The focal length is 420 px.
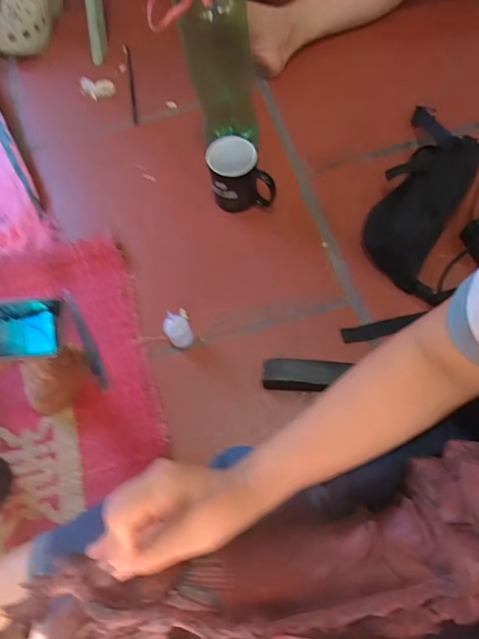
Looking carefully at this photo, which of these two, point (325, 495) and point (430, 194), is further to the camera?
point (430, 194)

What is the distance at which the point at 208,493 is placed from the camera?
31.8 cm

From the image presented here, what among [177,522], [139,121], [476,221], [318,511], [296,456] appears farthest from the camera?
[139,121]

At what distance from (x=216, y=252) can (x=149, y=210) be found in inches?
6.14

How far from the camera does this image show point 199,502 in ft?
1.02

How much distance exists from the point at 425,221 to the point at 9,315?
626 millimetres

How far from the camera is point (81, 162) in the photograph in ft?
2.87

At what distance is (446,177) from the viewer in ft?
2.34

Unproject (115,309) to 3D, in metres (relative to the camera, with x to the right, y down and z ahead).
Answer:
(-0.205, -0.011, 0.702)

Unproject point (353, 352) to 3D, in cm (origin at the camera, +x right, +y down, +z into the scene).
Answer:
(17.4, 5.5, 64.7)

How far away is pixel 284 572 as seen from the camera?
0.33 metres

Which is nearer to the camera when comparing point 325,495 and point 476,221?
point 325,495

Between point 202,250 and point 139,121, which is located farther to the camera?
point 139,121

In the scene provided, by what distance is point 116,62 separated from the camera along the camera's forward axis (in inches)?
37.68

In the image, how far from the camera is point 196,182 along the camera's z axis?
0.77 metres

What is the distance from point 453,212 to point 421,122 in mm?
216

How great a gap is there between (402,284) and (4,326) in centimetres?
56.3

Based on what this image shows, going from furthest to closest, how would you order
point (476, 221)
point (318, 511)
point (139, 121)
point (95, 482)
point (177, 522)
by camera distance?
point (139, 121) → point (476, 221) → point (95, 482) → point (318, 511) → point (177, 522)

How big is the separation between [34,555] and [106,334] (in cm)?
34.5

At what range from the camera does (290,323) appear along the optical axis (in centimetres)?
67.5

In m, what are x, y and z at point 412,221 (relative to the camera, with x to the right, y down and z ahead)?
(0.278, -0.154, 0.693)

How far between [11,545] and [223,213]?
60.7cm

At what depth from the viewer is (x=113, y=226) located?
77.7 centimetres
